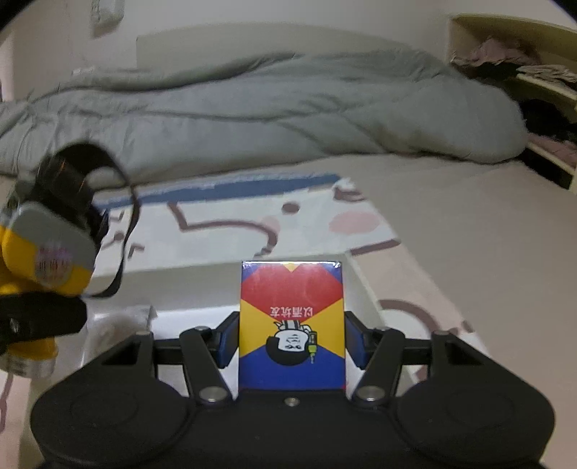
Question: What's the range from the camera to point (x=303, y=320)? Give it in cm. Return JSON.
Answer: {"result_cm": 12.5}

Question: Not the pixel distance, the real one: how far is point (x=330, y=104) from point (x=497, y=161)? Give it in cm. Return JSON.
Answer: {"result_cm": 58.4}

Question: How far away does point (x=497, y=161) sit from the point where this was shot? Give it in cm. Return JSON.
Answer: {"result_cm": 64.7}

